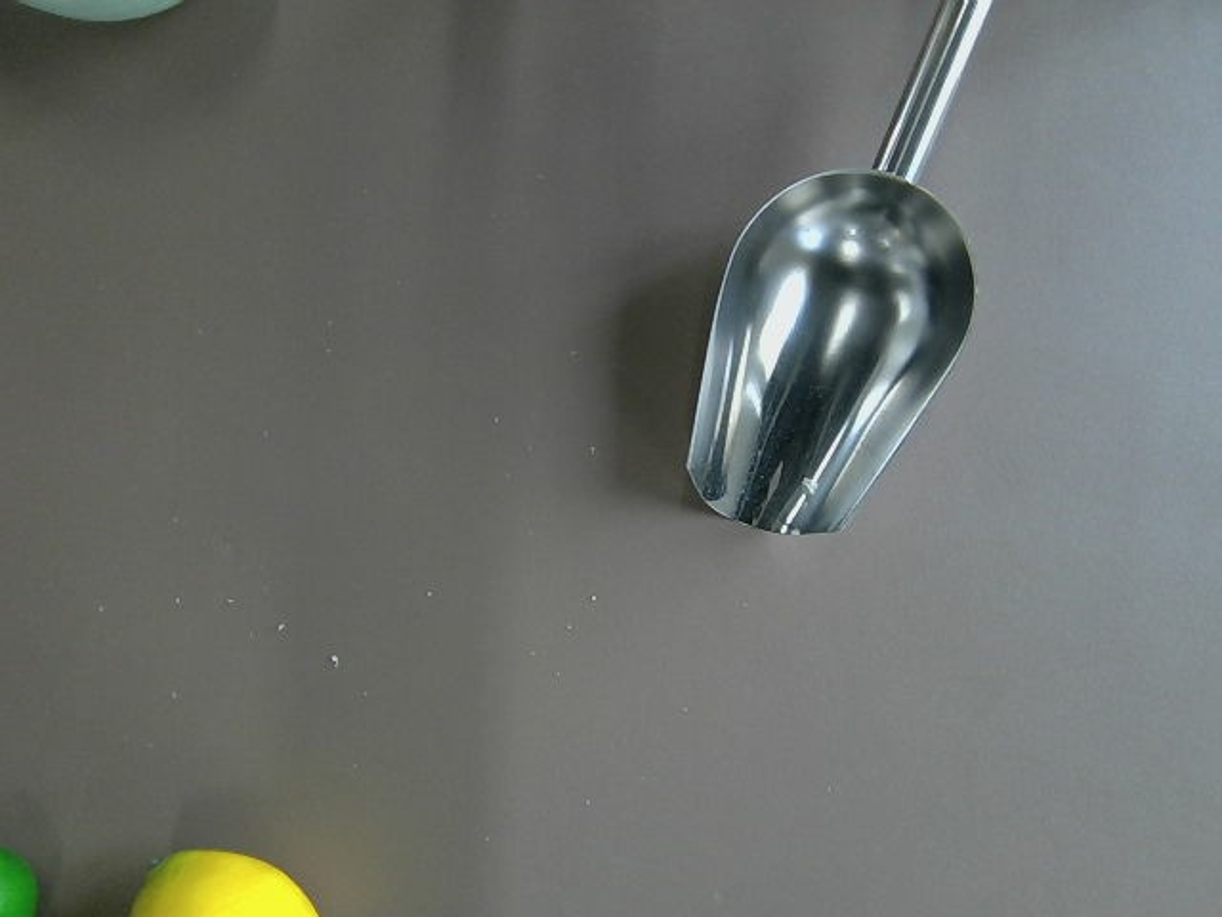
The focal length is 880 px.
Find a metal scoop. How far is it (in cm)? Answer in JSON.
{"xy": [846, 297], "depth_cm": 36.3}
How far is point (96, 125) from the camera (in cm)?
38.1
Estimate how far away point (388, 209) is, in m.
0.38
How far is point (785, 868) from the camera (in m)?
0.38
